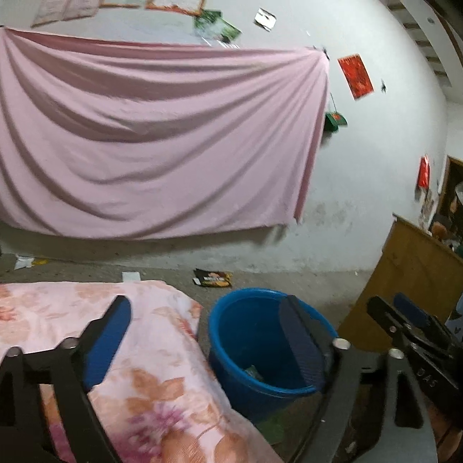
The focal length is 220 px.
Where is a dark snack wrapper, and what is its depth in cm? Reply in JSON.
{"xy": [213, 279], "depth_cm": 128.4}
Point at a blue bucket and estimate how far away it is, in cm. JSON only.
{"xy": [238, 331], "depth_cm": 48.7}
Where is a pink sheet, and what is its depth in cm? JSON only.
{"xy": [149, 142], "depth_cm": 90.0}
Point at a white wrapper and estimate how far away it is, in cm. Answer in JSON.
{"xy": [24, 262], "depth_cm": 94.8}
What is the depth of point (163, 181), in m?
0.98
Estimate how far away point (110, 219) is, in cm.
95.4
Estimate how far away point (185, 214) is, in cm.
105.2
